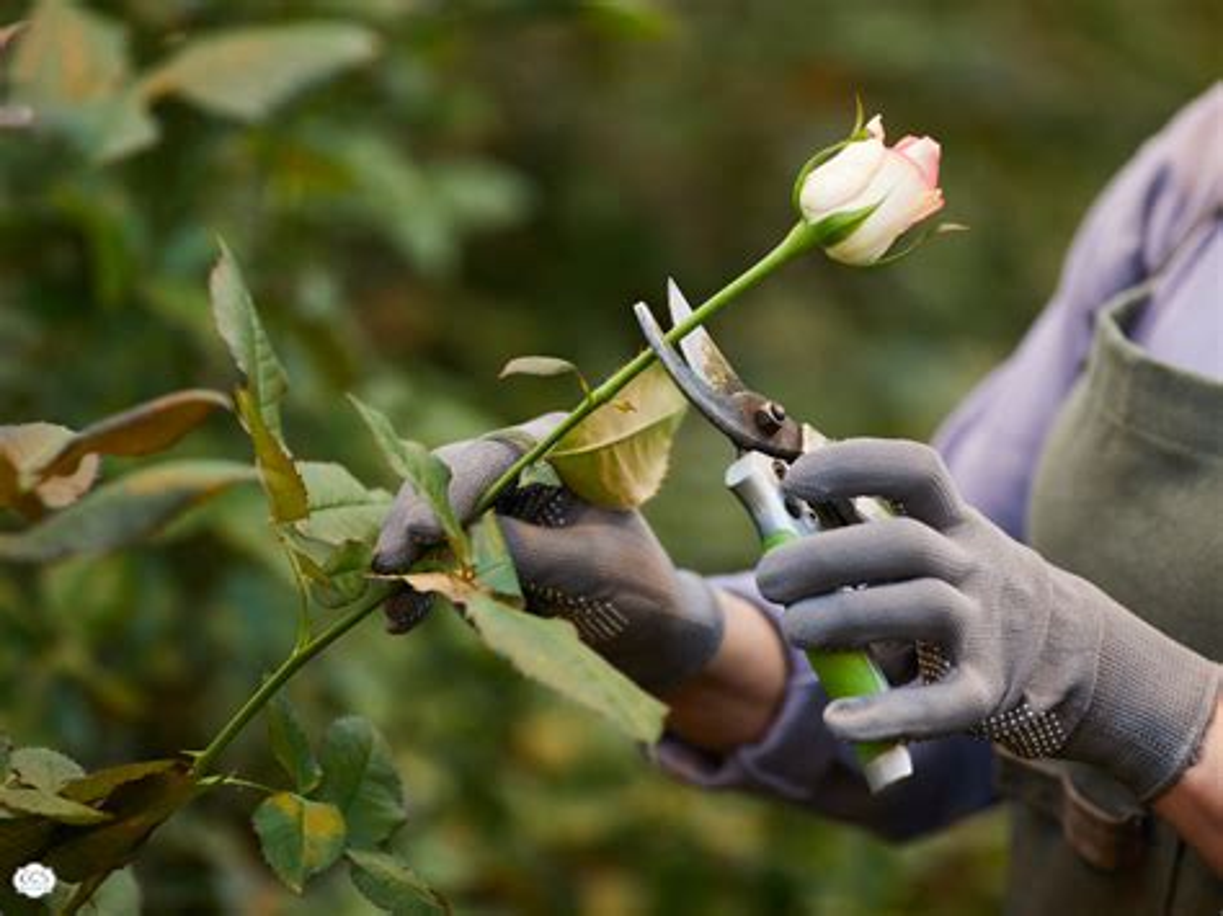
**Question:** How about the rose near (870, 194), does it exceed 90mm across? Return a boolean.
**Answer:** false

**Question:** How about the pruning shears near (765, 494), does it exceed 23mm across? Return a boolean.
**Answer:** true

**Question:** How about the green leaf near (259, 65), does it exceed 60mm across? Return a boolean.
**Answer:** false

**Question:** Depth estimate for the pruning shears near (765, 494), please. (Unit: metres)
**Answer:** 1.045m

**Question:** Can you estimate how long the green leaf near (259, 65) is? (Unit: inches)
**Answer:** 4.4in

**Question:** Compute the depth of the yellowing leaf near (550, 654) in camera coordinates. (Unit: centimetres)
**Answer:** 94.7cm

